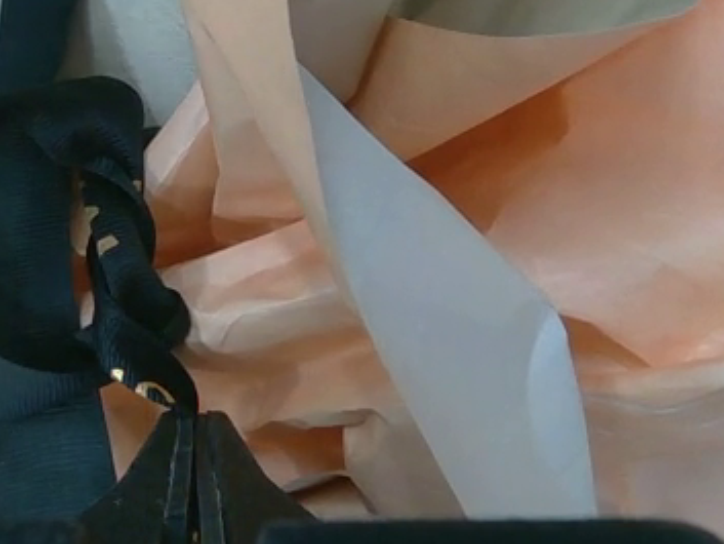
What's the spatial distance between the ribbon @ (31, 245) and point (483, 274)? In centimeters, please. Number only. 7.7
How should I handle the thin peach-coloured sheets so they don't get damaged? Lift them gently by an edge without pulling hard, since thin sheets like these can crease or tear.
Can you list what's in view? Dark ribbon with gold markings, crumpled peach sheets, a pale grey-white strip, dark gripper parts
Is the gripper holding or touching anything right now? The dark gripper tips appear to be at the lower end of the twisted dark ribbon, but it isn't clear whether they are gripping it.
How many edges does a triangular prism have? A triangular prism has nine edges.
